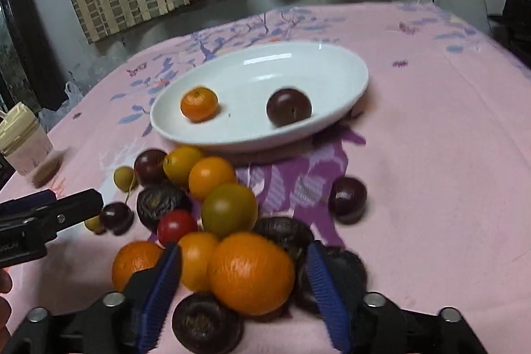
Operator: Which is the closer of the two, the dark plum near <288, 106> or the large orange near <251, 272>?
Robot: The large orange.
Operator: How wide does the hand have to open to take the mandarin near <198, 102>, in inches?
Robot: 1.7 in.
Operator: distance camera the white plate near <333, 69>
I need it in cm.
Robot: 31.5 cm.
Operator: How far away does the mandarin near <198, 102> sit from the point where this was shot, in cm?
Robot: 29.5 cm.
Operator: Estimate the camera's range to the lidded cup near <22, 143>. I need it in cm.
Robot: 30.0 cm.
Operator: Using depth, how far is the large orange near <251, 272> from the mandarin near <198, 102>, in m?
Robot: 0.221 m.
